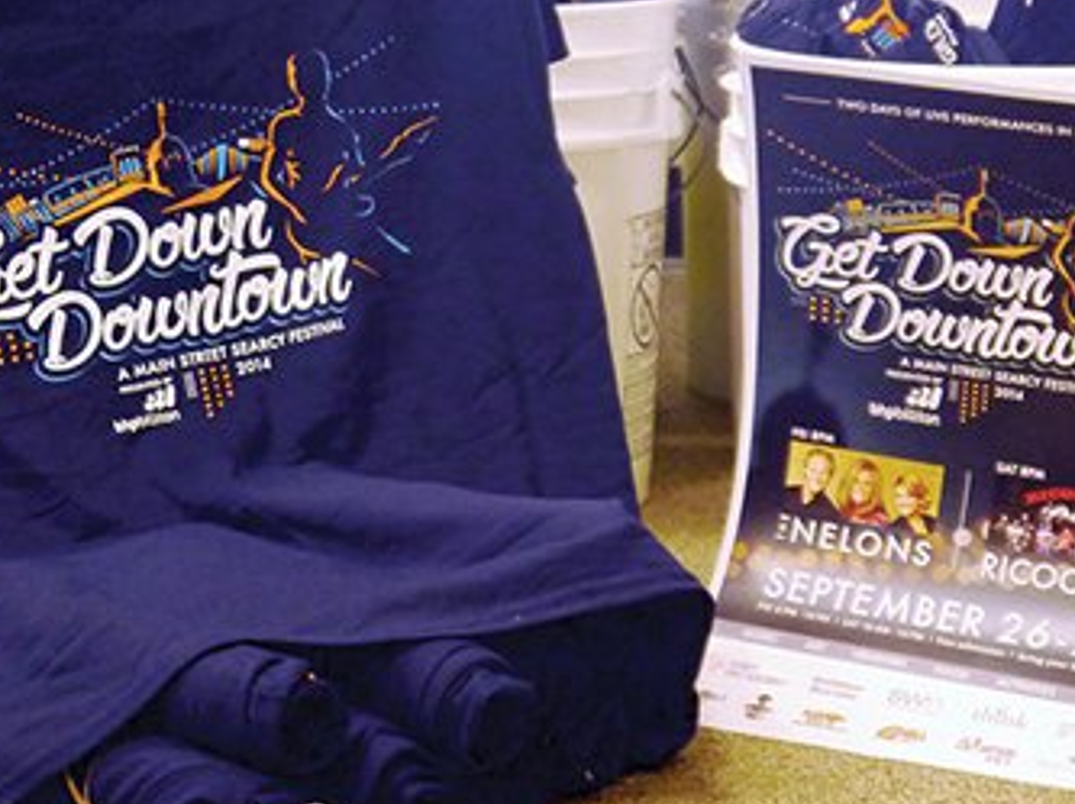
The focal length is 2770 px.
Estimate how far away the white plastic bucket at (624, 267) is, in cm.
223.2
